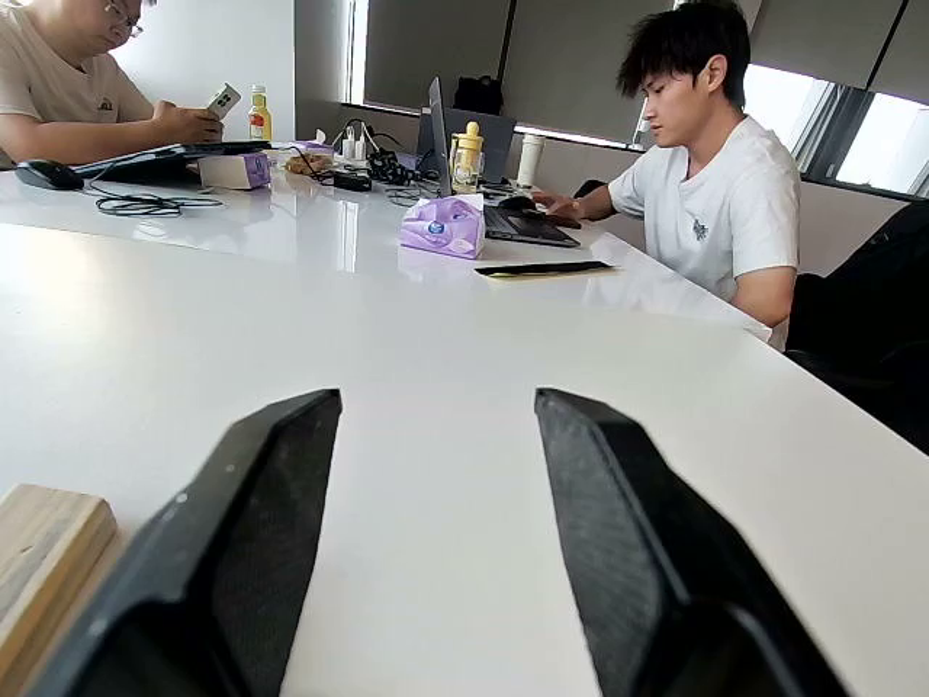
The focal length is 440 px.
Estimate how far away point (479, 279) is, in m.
0.556
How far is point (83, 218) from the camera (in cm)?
53.9
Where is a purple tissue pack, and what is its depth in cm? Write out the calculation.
Pixel: (443, 225)
Opposite edges: (401, 227), (484, 227)
Size in the image = 484 - 401 = 83 px
Actual size ≈ 12.0 cm
Depth = focal length × actual size / size in the image = 440 × 12.0 / 83 = 63.6 cm
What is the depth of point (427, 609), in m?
0.169
